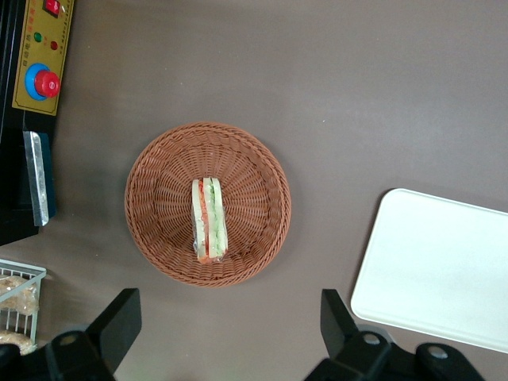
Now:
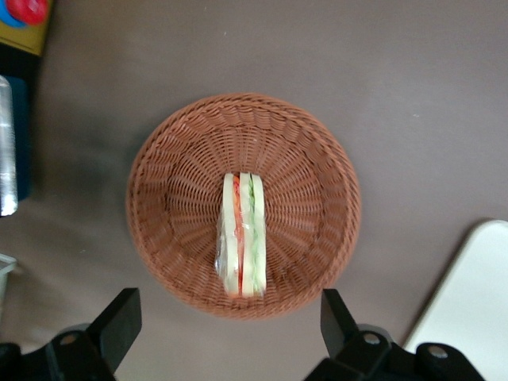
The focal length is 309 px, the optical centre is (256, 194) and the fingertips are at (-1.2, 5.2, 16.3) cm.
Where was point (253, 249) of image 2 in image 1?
[215, 228]
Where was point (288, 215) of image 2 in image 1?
[243, 205]
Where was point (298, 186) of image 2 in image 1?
[247, 183]
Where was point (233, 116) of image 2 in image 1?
[193, 138]
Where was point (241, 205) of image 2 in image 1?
[205, 199]
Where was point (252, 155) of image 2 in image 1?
[210, 164]
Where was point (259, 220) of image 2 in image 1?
[218, 207]
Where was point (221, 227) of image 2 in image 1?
[193, 218]
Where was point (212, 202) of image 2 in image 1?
[187, 203]
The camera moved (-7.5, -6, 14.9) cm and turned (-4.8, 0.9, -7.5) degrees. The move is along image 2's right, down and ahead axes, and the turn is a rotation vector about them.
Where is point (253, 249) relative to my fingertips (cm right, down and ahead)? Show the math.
Same point in image 1: (215, 228)
Lens distortion: small
Corrected for the turn = (215, 228) rotated by (4.8, -0.9, 7.5) degrees = (208, 196)
Disparity in y = 196 - 249 = -53 px
Pixels from centre = 196 - 194 = 2 px
Depth = (focal length × move down - pixels from centre × move ahead) / disparity = (309 × (-6) - 2 × 14.9) / (-53) = (-1854 - 29.8) / (-53) = -1883.8 / (-53) = 35.5 cm
Right of the camera = (x - centre x) × depth / focal length = (253 - 256) × 35.5 / 309 = -0.3 cm
Down from the camera = (y - centre y) × depth / focal length = (249 - 194) × 35.5 / 309 = 6.3 cm
From the fingertips = (right, down, depth) - fingertips = (-0.3, 6.3, 35.5) - (-1.2, 5.2, 16.3) = (0.9, 1.1, 19.2) cm
Between the fingers? no
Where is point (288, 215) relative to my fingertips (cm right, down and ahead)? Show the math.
Same point in image 1: (243, 205)
Lens distortion: small
Corrected for the turn = (243, 205) rotated by (4.8, -0.9, 7.5) degrees = (239, 177)
Disparity in x = 239 - 288 = -49 px
Pixels from centre = 239 - 256 = -17 px
Depth = (focal length × move right - pixels from centre × move ahead) / disparity = (309 × (-7.5) - (-17) × 14.9) / (-49) = (-2317.5 - (-253.3)) / (-49) = -2064.2 / (-49) = 42.1 cm
Right of the camera = (x - centre x) × depth / focal length = (288 - 256) × 42.1 / 309 = 4.4 cm
Down from the camera = (y - centre y) × depth / focal length = (215 - 194) × 42.1 / 309 = 2.9 cm
From the fingertips = (right, down, depth) - fingertips = (4.4, 2.9, 42.1) - (-1.2, 5.2, 16.3) = (5.6, -2.3, 25.8) cm
Between the fingers? no
